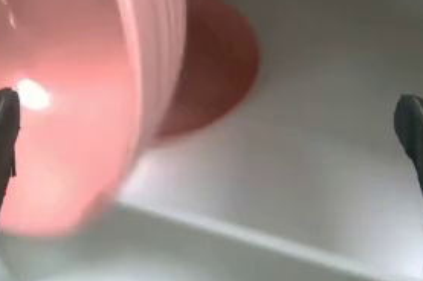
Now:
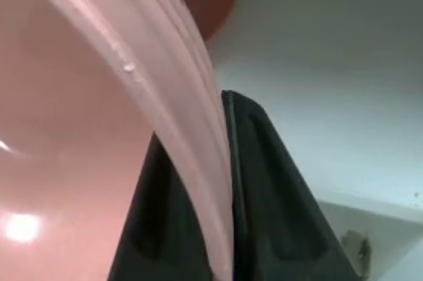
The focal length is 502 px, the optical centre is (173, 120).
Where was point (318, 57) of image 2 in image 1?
[330, 124]
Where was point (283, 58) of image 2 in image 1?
[296, 123]
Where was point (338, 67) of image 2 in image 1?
[348, 136]
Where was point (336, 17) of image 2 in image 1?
[348, 87]
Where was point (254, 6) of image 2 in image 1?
[270, 71]
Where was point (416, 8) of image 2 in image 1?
out of view
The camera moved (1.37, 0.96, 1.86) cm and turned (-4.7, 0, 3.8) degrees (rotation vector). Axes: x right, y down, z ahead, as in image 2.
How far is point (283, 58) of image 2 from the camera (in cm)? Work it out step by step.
Match in image 1: (296, 123)
Lens distortion: small
With the camera's turn undone = (296, 123) rotated by (4.7, 0, -3.8) degrees = (295, 74)
Disparity in y = 74 - 58 = 16 px
Pixels from centre = 74 - 120 = -46 px
Depth = (focal length · move down - pixels from centre · move ahead) / disparity = (502 · 0.96 - (-46) · 1.86) / 16 = (481.92 - (-85.56)) / 16 = 567.48 / 16 = 35.5 cm
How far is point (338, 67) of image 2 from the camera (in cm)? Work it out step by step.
Match in image 1: (348, 136)
Lens distortion: small
With the camera's turn undone = (348, 136) rotated by (4.7, 0, -3.8) degrees = (348, 83)
Disparity in y = 83 - 67 = 16 px
Pixels from centre = 83 - 120 = -37 px
Depth = (focal length · move down - pixels from centre · move ahead) / disparity = (502 · 0.96 - (-37) · 1.86) / 16 = (481.92 - (-68.82)) / 16 = 550.74 / 16 = 34.4 cm
